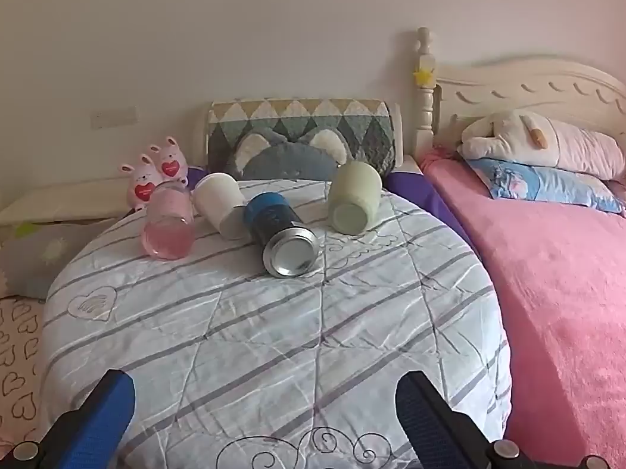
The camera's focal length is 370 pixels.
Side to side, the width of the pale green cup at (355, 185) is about 6.9 cm.
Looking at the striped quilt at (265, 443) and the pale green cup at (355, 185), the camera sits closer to the striped quilt.
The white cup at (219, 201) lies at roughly 48.6 cm from the camera.
